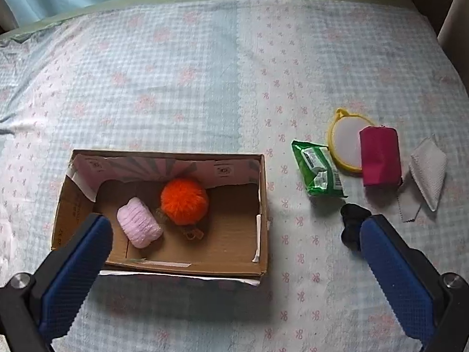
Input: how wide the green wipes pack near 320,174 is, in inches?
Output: ~2.1 in.
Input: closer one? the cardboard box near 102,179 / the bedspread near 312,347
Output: The bedspread.
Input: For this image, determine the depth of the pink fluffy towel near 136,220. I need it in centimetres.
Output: ~43.0 cm.
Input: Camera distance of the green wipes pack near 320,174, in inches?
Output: ~17.3 in.
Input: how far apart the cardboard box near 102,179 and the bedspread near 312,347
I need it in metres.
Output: ~0.455 m.
